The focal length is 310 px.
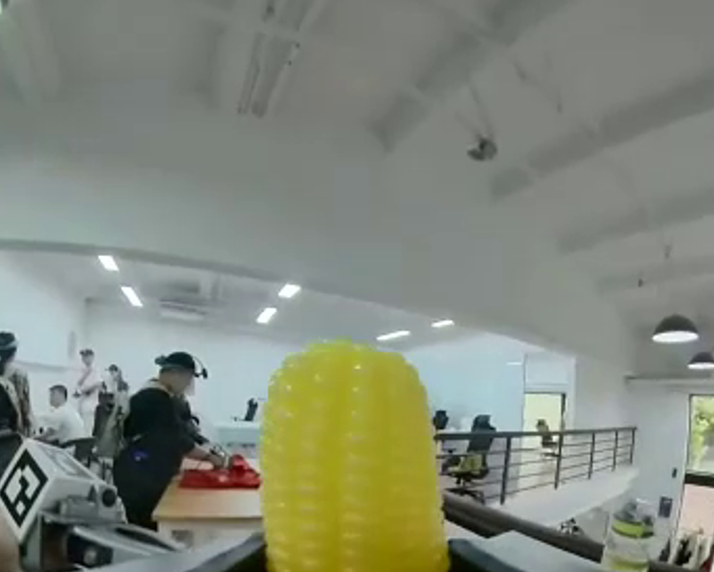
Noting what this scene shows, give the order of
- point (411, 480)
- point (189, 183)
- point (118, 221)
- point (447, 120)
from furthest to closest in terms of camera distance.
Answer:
point (447, 120), point (189, 183), point (118, 221), point (411, 480)

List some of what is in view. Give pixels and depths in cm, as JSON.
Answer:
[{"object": "corn cob", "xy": [352, 568], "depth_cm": 5.6}]

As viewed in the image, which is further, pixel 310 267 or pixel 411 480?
pixel 310 267

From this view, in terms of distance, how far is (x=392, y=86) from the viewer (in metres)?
2.487

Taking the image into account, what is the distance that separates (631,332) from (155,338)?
28.798 feet

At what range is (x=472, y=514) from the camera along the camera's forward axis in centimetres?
68.2

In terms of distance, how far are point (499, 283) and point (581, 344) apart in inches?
75.10

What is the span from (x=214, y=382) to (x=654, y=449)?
852.0cm

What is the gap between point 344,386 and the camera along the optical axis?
78 mm

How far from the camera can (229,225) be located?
2265 mm

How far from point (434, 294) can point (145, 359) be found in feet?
16.915

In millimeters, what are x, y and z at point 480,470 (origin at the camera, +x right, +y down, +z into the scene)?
(1442, 2055, 3042)

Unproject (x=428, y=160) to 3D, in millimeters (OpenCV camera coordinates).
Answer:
(677, -1250, 3121)

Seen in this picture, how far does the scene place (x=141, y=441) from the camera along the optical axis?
4.486 feet

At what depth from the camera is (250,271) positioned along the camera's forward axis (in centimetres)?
228.6

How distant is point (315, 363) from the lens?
0.081 metres

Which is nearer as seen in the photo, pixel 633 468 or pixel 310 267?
pixel 310 267

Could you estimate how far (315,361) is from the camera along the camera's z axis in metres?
0.082
